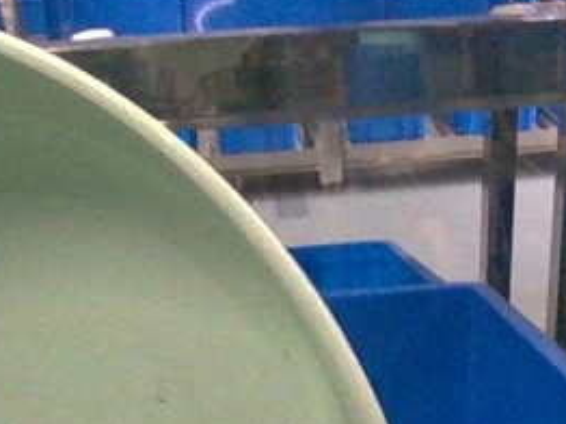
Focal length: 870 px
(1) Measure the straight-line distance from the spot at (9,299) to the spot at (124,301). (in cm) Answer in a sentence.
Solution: From the spot at (9,299) to the spot at (124,301) it is 1.7 cm.
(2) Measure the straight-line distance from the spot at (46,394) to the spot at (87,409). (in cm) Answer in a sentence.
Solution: From the spot at (46,394) to the spot at (87,409) it is 0.6 cm.
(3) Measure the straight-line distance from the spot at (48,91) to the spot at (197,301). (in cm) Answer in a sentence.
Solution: From the spot at (48,91) to the spot at (197,301) it is 3.6 cm.
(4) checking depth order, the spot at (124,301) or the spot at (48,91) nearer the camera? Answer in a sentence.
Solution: Looking at the spot at (124,301) and the spot at (48,91), the camera sits closer to the spot at (48,91).
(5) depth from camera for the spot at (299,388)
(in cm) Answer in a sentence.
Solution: In this image, the depth of the spot at (299,388) is roughly 9.9 cm.
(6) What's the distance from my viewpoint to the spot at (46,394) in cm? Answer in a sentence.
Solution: From where the picture was taken, the spot at (46,394) is about 11.7 cm away.
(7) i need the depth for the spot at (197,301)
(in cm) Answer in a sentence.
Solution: From the lens, the spot at (197,301) is about 10.6 cm away.
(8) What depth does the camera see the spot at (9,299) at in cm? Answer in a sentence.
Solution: From the lens, the spot at (9,299) is about 11.8 cm away.
